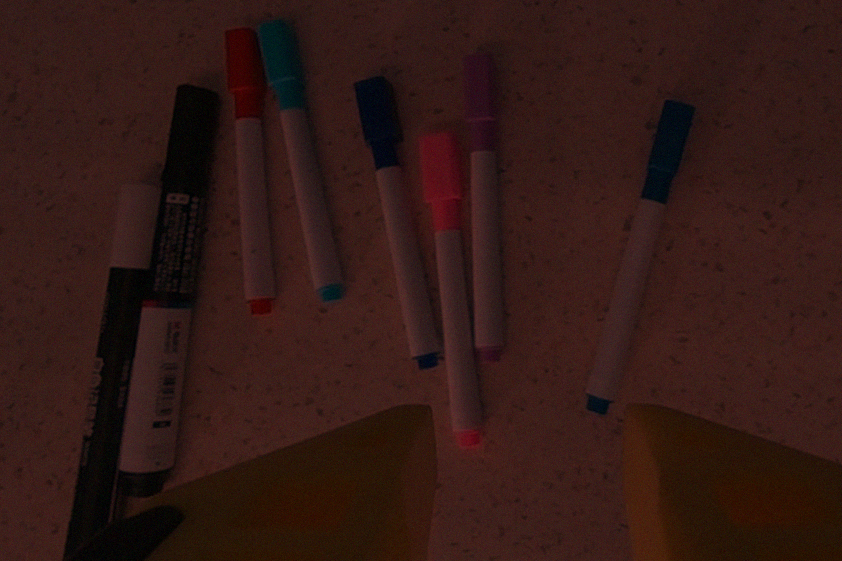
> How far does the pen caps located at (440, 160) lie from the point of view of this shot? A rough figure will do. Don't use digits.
Two hundred twenty-nine millimetres
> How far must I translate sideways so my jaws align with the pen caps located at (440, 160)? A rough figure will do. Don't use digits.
Left: twenty-nine millimetres
